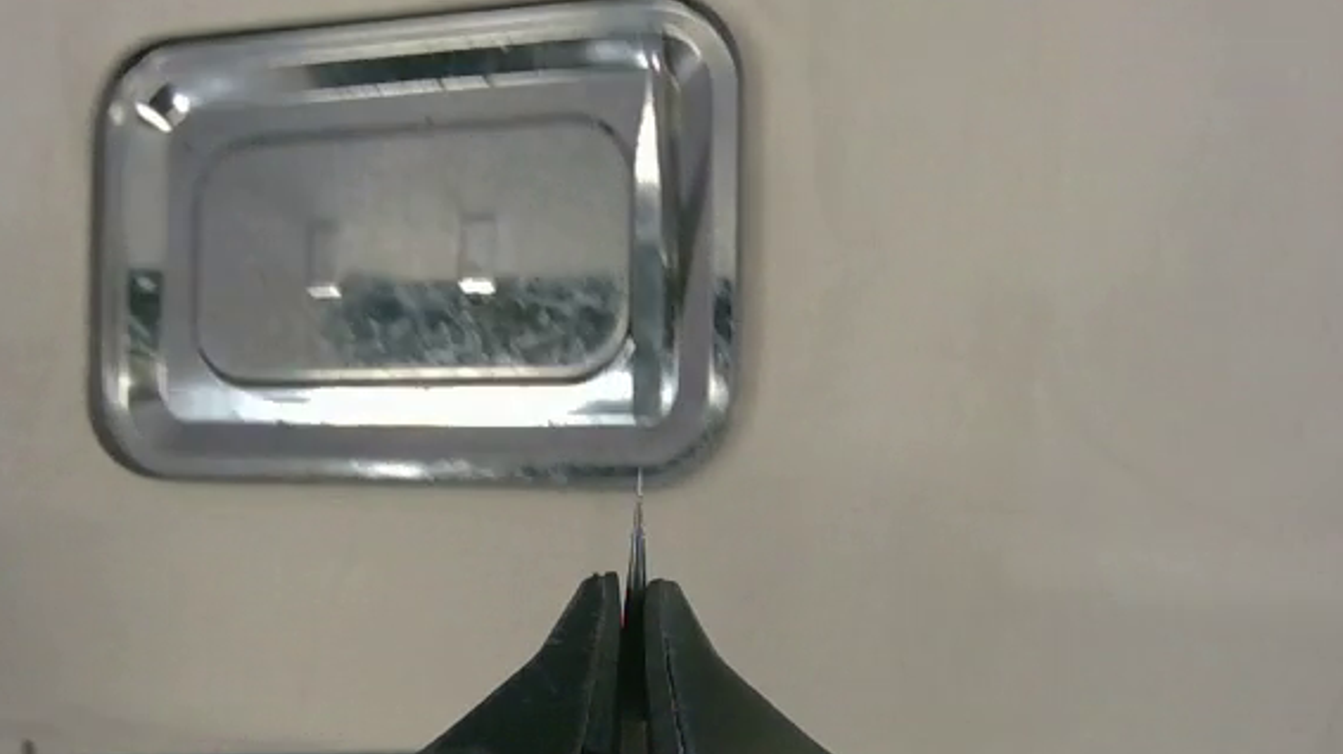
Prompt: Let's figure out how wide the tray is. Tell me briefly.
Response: Probably around 6.4 in.

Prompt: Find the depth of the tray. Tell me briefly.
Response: Somewhere near 13.0 in.

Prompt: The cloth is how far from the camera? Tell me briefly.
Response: Maybe 11.2 in.

